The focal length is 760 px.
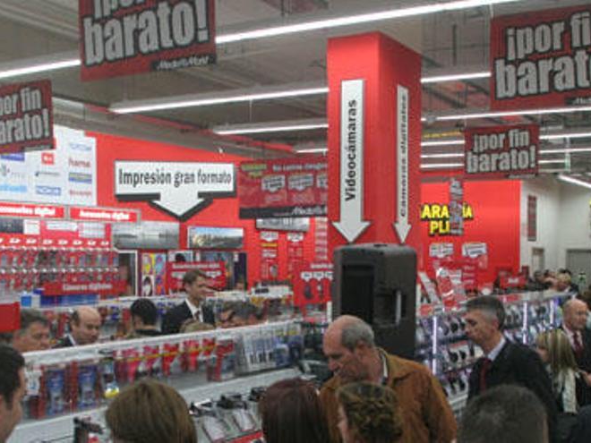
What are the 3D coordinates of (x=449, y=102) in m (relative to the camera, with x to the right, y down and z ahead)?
(3.67, -2.84, 18.24)

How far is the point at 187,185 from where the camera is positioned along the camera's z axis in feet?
38.9

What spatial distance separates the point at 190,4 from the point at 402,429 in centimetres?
419

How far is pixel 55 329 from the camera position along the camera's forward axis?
8511mm

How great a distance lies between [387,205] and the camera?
8.95m

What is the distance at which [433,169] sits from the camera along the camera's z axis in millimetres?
24771

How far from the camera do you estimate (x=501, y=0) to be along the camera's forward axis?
22.1 feet

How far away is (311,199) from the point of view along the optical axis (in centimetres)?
1306

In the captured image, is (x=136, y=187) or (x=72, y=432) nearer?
(x=72, y=432)

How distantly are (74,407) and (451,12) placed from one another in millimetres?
9355

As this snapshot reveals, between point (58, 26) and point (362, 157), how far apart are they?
5781 mm

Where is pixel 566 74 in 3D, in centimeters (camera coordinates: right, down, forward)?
(256, -139, 723)

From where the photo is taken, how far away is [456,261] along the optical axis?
511 inches

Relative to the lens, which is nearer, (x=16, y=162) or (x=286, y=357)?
(x=286, y=357)

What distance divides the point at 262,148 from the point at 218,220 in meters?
2.55

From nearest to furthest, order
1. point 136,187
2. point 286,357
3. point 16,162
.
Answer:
point 286,357
point 136,187
point 16,162

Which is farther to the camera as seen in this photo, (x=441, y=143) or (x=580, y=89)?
(x=441, y=143)

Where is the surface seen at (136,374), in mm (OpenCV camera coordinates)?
(-878, 846, 4211)

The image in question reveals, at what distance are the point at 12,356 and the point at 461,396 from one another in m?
4.94

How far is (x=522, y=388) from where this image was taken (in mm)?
2329

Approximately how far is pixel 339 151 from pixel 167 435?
7004 millimetres

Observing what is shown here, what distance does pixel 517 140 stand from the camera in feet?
41.0

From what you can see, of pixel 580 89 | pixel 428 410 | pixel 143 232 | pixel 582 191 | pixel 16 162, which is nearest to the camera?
pixel 428 410
